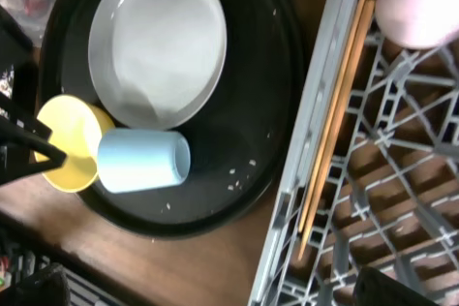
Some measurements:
- the yellow bowl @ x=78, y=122 lateral offset from jaws: 18.0cm left
- the yellow bowl depth along approach from the jaw tips: 34.9cm
